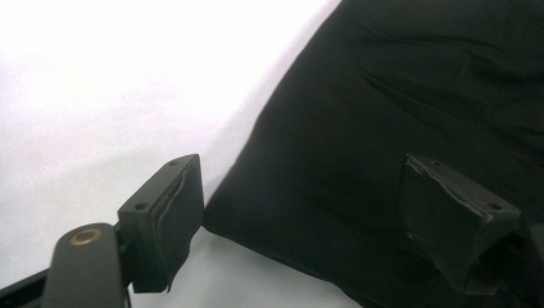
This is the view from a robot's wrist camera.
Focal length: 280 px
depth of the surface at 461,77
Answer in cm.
17.8 centimeters
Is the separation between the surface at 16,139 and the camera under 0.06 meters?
no
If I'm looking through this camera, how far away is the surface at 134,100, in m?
0.128 meters
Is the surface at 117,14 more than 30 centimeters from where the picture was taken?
no
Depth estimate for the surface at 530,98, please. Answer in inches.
7.2 inches
